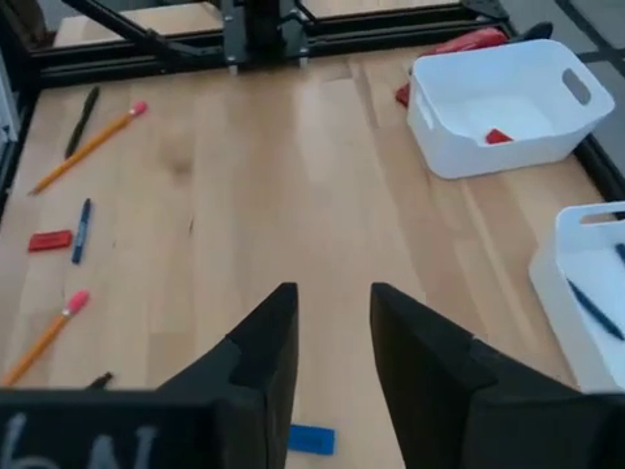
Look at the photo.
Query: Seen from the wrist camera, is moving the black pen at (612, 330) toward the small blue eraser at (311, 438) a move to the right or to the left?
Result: Left
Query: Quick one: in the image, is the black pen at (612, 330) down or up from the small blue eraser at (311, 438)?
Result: Up
